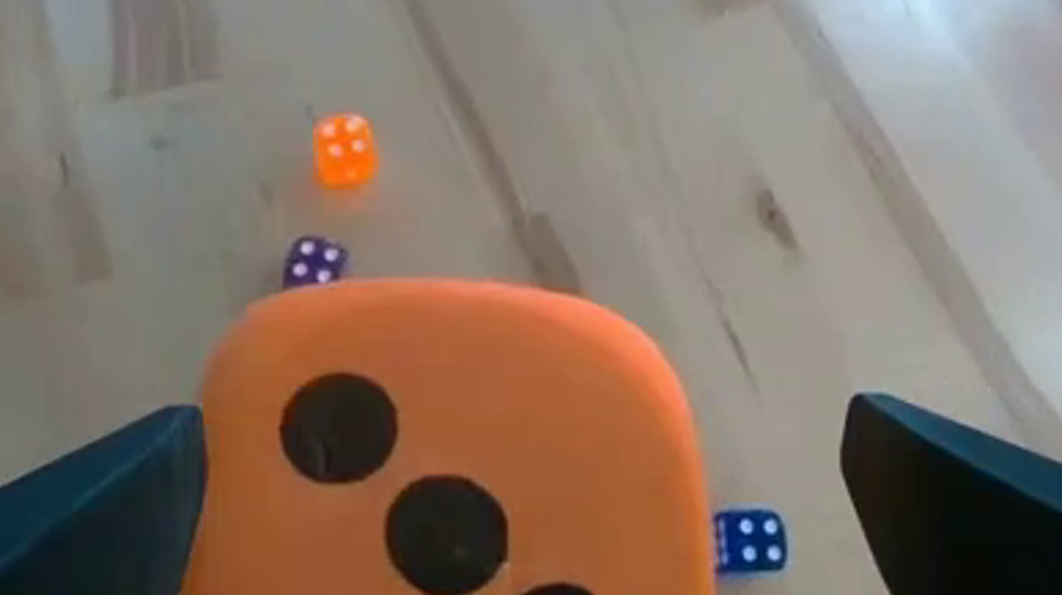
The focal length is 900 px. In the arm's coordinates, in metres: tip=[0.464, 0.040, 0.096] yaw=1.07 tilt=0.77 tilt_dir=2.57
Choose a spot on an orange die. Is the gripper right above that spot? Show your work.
Orange die: pixel (465, 530)
Spot straight below the gripper: (522, 488)
Error right in the image ≈ -0.009 m
Error up in the image ≈ -0.007 m
Image right, in the arm's axes = (cos(yaw), sin(yaw)) = (cos(1.07), sin(1.07)) = (0.480, 0.877)
Image up, in the arm's axes = (-sin(yaw), cos(yaw)) = (-0.877, 0.480)
Move = error right × image right + error up × image up = -0.009 × (0.480, 0.877) + (-0.007) × (-0.877, 0.480) = (0.002, -0.011) m
Goal = tip + move = (0.464, 0.040) + (0.002, -0.011) = (0.466, 0.029) m
Length of the move = √(0.002² + (-0.011)²) = 0.011 m
Lined up (within 0.02 m)? 0.011 < 0.02, so yes
